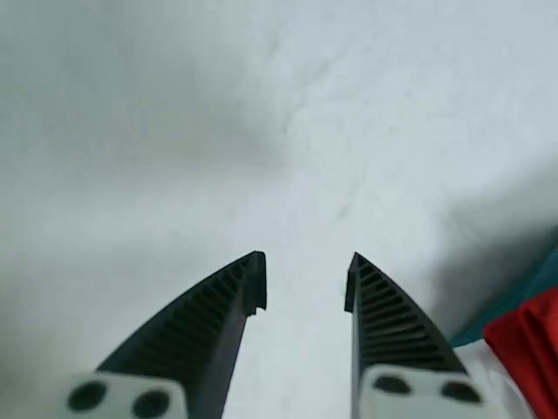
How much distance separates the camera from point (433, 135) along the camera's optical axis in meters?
0.188

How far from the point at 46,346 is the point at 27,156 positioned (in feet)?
0.245

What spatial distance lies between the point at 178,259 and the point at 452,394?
0.120m

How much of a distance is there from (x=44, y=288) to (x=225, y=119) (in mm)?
99

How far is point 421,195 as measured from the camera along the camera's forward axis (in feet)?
0.622

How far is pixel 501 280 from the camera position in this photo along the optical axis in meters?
0.203

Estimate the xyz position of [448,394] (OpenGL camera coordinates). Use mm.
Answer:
(31, -35, -75)

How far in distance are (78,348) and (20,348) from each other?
0.022 metres

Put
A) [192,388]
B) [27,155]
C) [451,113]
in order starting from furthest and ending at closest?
[451,113]
[27,155]
[192,388]

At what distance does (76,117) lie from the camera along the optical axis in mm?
154

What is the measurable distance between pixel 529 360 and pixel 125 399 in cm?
15.2

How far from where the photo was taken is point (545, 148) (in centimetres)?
20.3

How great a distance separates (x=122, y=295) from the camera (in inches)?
6.37

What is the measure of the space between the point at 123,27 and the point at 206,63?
34 millimetres

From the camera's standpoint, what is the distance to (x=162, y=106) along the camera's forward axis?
161 millimetres

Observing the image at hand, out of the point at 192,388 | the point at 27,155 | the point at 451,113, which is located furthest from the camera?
the point at 451,113

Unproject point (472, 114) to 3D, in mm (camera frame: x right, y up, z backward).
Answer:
(90, 46, -192)

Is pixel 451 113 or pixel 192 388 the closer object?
pixel 192 388

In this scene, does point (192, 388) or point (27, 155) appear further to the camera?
point (27, 155)

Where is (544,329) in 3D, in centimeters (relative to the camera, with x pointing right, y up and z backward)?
(9.7, -4.5, -14.8)

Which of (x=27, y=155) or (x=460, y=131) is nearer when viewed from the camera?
(x=27, y=155)

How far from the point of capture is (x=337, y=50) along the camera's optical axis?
17.6cm

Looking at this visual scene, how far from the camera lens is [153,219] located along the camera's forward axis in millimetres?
163
